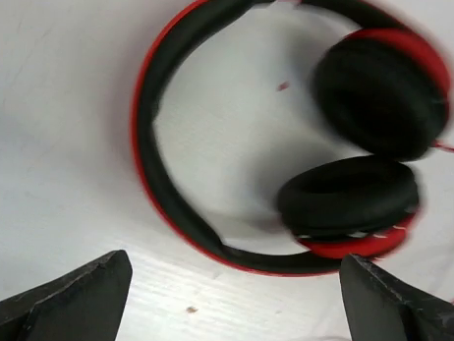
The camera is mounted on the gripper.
lateral gap to the dark ear cup at column 377, row 96:
right: 8 cm
axial distance tip to the dark ear cup at column 377, row 96:
11 cm
